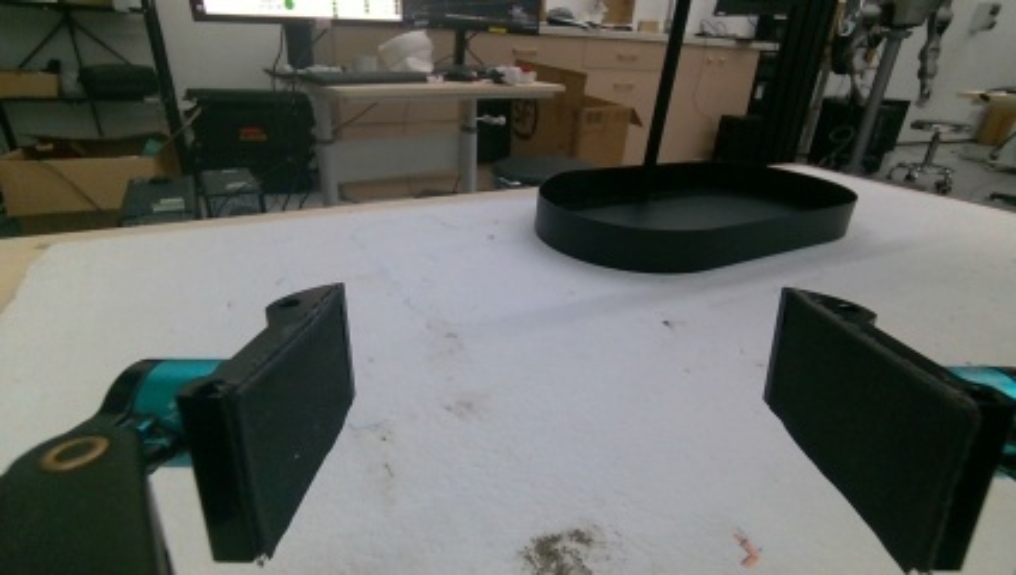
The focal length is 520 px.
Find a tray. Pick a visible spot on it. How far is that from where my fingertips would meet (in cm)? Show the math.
Where the fingertips would meet: at (552, 322), depth ≈ 11.4 cm
Tray: at (732, 226), depth ≈ 34.4 cm
Ahead = object depth - fingertip depth = 34.4 - 11.4 = 23.0 cm
Right of the fingertips ≈ 13.9 cm
Down from the fingertips ≈ -4.8 cm
Total distance = √(ahead² + right² + down²) = √(23.0² + 13.9² + (-4.8)²) = 27.3 cm
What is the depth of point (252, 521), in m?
0.063
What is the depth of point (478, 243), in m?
0.398
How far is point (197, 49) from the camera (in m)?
2.412
